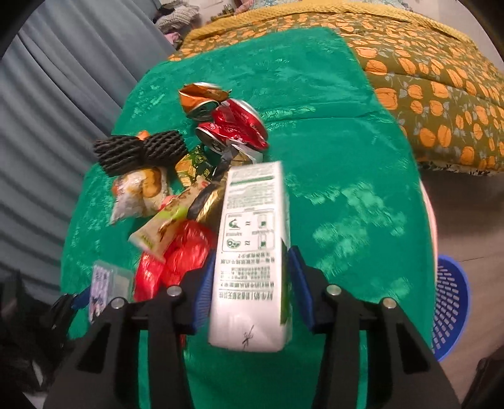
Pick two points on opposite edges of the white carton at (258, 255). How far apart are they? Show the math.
Real size ≈ 3.8 cm
Edge pixels: (216, 253), (285, 257)
Size in pixels = √((285 − 216)² + (257 − 253)²) = 69 px
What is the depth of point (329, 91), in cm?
22.8
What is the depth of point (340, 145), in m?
0.18
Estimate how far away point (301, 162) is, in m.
0.19
